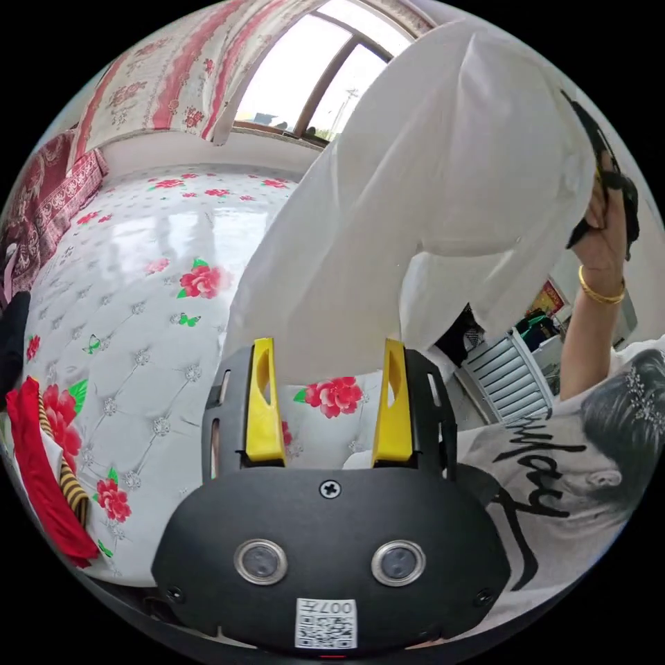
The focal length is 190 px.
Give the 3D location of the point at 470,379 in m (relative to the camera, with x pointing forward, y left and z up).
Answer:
(2.053, -1.696, -0.515)

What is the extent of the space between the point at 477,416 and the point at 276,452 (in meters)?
2.752

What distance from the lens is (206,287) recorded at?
429 mm

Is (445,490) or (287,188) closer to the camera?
(445,490)

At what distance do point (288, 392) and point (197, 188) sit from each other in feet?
3.998

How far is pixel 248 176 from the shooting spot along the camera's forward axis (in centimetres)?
107.2

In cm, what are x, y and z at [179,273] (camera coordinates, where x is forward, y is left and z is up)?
(41.4, 42.4, 17.7)

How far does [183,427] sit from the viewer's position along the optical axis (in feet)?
0.817

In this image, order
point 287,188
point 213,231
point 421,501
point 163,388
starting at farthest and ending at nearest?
point 287,188, point 213,231, point 163,388, point 421,501

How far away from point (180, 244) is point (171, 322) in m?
0.332

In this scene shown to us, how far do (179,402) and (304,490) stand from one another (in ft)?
1.157

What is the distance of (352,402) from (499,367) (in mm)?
2031

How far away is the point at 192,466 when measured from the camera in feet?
0.725

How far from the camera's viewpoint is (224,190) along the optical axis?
816 millimetres

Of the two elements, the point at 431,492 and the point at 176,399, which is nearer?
the point at 431,492

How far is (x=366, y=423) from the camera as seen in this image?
388 mm

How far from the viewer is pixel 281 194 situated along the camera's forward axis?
40.83 inches

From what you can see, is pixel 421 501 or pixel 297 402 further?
pixel 297 402

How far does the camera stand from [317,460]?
30.9 cm

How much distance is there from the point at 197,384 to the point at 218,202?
90.2 cm

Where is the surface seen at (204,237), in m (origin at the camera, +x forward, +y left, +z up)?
(0.531, 0.450, 0.346)

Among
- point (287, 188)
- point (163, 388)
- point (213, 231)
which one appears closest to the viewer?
point (163, 388)

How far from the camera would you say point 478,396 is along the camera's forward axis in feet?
6.520
